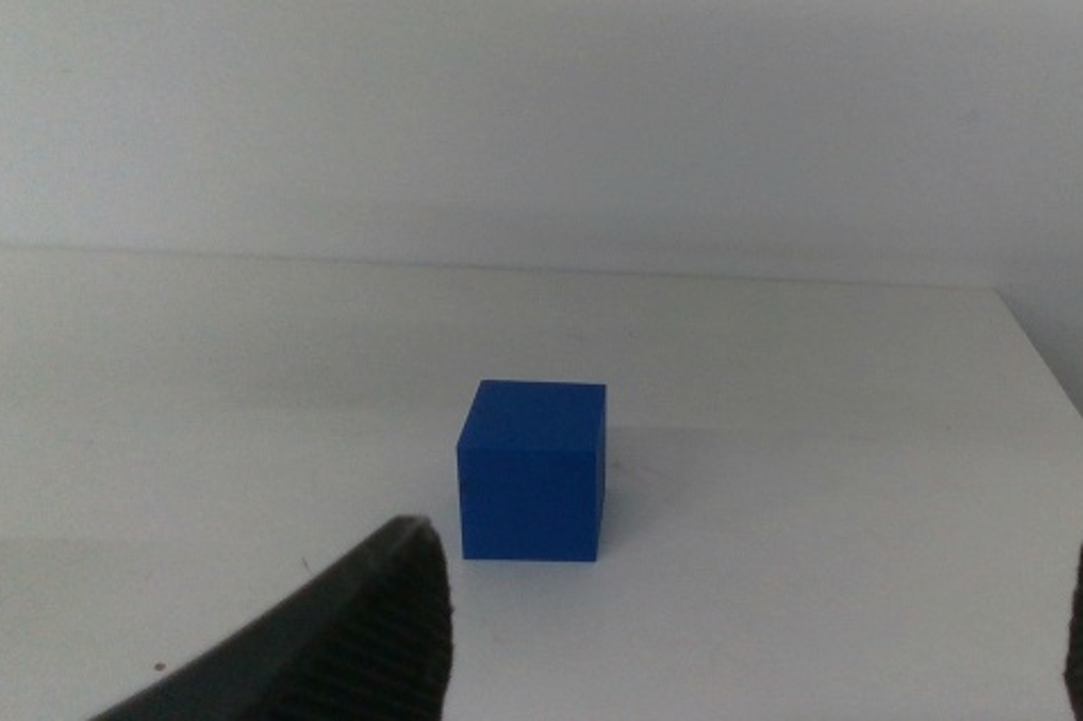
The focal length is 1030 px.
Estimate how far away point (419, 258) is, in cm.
66.0
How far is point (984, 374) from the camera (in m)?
0.56
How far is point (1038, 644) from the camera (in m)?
0.36
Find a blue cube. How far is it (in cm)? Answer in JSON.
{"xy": [533, 437], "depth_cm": 37.7}
